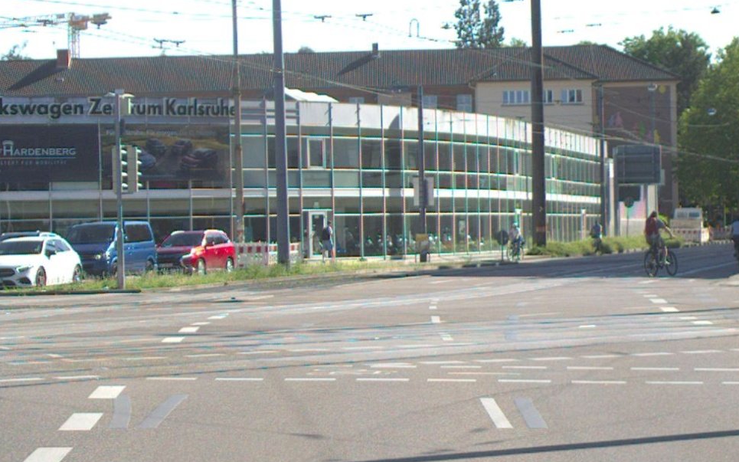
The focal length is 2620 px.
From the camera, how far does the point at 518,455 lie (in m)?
18.4

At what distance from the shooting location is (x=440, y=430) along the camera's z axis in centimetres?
2042

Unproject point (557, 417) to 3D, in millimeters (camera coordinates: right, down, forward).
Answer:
(1546, 1524, 21600)

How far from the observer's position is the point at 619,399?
23.5 m

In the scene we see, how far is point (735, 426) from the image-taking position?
68.5 ft

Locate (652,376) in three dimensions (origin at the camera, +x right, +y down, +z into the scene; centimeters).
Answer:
(280, 143, 2609)

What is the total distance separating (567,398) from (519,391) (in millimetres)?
804

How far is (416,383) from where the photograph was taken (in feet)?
81.9

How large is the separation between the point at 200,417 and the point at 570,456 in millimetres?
4247

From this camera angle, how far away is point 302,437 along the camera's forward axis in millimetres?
19886

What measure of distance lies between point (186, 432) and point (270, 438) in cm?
91

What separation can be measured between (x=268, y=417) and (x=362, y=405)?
4.34 feet

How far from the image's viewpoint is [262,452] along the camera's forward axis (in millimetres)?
18670

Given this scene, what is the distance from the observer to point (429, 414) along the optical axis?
21.8 metres

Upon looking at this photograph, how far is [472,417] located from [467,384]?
11.1 ft

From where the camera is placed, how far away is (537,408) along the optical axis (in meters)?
22.4

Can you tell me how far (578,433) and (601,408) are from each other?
240cm

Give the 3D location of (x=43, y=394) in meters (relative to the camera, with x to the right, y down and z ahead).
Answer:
(-2.95, 1.46, 23.62)
